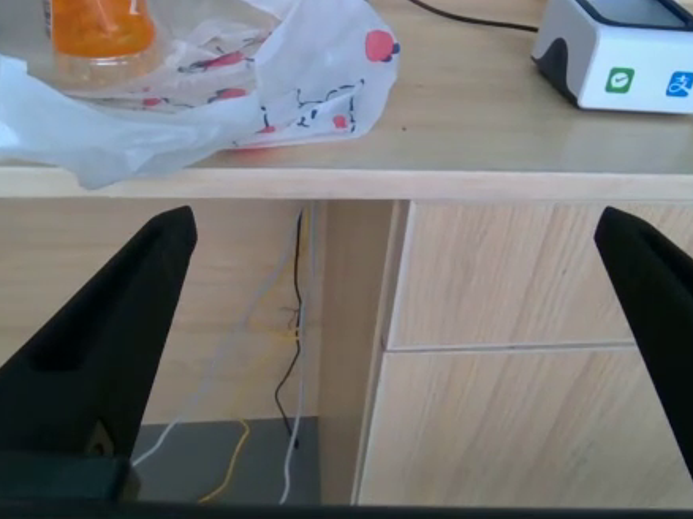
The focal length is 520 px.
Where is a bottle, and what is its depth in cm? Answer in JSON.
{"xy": [100, 22], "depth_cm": 32.8}
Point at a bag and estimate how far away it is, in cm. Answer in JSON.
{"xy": [276, 76], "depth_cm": 27.5}
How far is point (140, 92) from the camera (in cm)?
30.9
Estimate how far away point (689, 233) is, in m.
0.34
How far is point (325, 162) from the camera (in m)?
0.28
